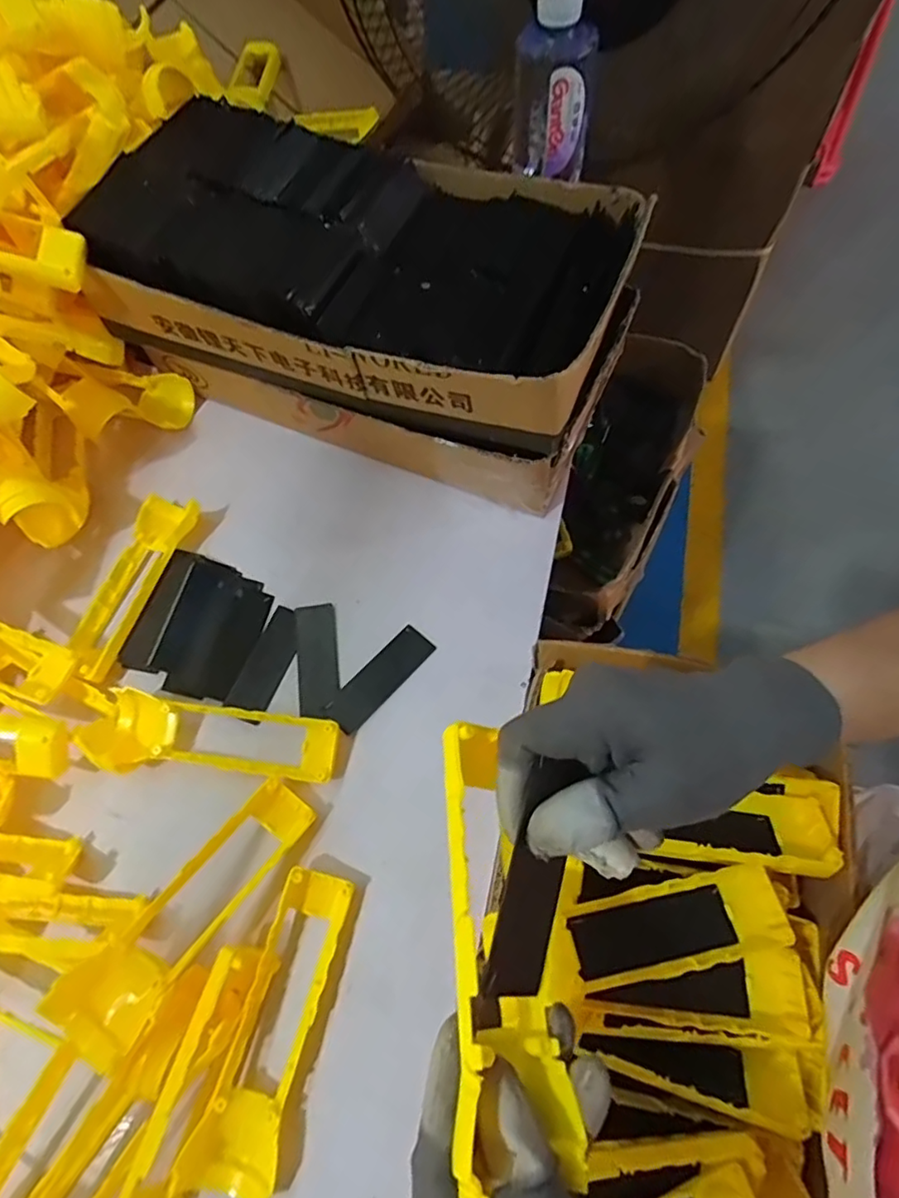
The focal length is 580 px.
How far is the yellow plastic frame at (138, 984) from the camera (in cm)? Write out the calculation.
Edge pixels: (282, 781), (69, 1045)
Physical size ≈ 20.4 cm
Apparent size = √((282 - 69)² + (1045 - 781)²) = 339 px
Distance = focal length · physical size / apparent size = 580 · 20.4 / 339 = 34.9 cm
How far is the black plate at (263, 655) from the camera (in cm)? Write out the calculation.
Edge pixels: (292, 610), (240, 709)
Physical size ≈ 8.6 cm
Apparent size = √((292 - 240)² + (709 - 610)²) = 112 px
Distance = focal length · physical size / apparent size = 580 · 8.6 / 112 = 44.5 cm
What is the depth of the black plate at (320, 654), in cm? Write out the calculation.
Edge pixels: (315, 605), (320, 718)
Physical size ≈ 8.6 cm
Apparent size = √((320 - 315)² + (718 - 605)²) = 113 px
Distance = focal length · physical size / apparent size = 580 · 8.6 / 113 = 44.1 cm
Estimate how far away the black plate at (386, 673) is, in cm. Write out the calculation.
Edge pixels: (421, 634), (336, 723)
Physical size ≈ 9.2 cm
Apparent size = √((421 - 336)² + (723 - 634)²) = 123 px
Distance = focal length · physical size / apparent size = 580 · 9.2 / 123 = 43.4 cm
